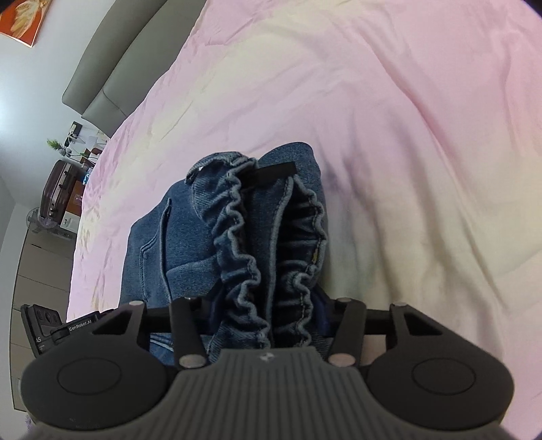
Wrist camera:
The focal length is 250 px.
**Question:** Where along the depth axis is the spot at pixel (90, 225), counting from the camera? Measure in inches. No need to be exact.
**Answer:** 31 in

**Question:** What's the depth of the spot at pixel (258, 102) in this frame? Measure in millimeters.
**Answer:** 326 mm

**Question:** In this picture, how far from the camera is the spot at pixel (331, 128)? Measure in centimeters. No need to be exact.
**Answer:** 23 cm

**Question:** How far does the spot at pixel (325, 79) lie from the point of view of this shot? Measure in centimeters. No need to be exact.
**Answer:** 25 cm

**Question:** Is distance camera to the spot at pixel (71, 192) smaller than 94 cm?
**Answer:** no

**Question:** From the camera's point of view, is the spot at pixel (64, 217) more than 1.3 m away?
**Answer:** yes

